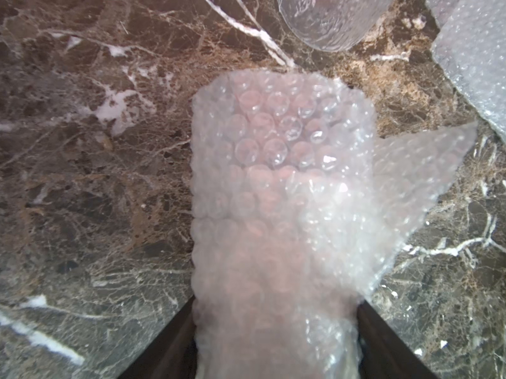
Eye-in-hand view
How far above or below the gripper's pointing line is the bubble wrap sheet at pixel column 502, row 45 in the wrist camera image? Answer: Up: 10.8 cm
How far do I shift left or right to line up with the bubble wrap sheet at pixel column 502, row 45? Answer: Right: 22.8 cm
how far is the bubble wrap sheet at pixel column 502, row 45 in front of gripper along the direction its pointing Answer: 18.5 cm
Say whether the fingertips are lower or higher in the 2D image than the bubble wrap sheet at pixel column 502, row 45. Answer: Lower
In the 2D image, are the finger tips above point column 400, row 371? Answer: Yes
